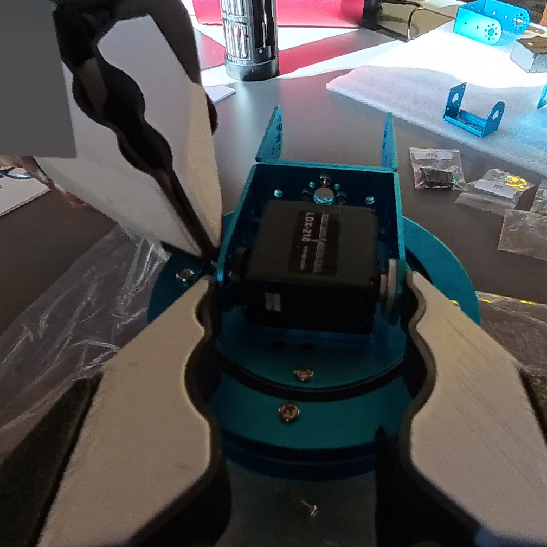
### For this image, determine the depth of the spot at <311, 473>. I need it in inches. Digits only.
5.0

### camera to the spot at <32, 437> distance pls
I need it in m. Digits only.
0.079

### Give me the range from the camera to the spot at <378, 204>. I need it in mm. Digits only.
178

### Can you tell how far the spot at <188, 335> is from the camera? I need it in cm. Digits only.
10.4

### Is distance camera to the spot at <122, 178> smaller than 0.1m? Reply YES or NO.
NO

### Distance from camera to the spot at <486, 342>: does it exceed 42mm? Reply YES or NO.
YES

